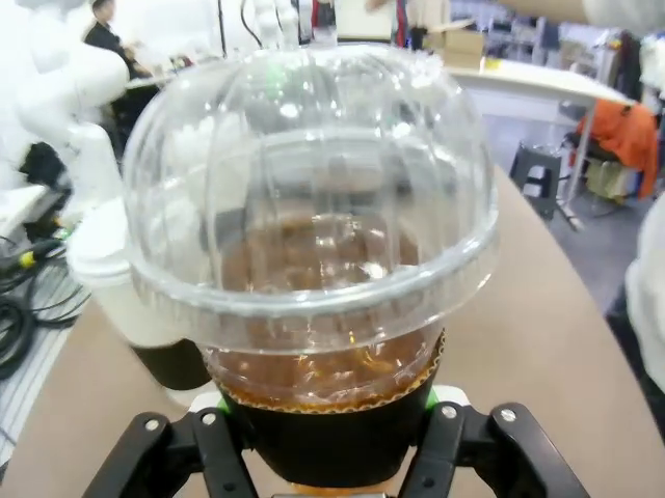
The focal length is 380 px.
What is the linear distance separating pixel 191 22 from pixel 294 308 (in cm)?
258.2

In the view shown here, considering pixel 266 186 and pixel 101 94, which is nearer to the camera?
pixel 266 186

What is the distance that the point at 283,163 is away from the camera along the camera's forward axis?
74 millimetres

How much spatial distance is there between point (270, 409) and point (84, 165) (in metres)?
0.757

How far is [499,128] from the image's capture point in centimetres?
362.3

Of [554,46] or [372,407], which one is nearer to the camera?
[372,407]

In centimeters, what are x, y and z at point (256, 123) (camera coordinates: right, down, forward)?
(-1.6, -2.8, 7.4)

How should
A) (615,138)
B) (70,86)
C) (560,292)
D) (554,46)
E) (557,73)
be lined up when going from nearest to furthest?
(560,292) < (70,86) < (557,73) < (615,138) < (554,46)

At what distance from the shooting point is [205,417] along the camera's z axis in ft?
0.321

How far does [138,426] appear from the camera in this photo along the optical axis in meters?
0.088

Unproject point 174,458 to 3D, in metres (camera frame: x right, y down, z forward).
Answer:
(-0.045, 0.056, 0.088)

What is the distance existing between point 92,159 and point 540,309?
79.2cm

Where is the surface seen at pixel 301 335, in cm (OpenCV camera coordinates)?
(-0.6, 1.4, 6.9)

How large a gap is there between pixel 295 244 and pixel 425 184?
30 mm

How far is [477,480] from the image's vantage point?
224 mm

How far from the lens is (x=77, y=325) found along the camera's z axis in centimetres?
35.5

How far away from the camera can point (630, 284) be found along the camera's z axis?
1.223 ft

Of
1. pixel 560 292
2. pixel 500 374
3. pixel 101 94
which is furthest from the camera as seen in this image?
pixel 101 94

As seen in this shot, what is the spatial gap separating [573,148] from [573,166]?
182 millimetres

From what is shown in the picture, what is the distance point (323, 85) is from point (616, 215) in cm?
291.9

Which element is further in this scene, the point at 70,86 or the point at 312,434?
the point at 70,86

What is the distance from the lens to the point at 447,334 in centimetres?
33.7

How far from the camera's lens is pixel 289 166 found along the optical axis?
2.93 inches
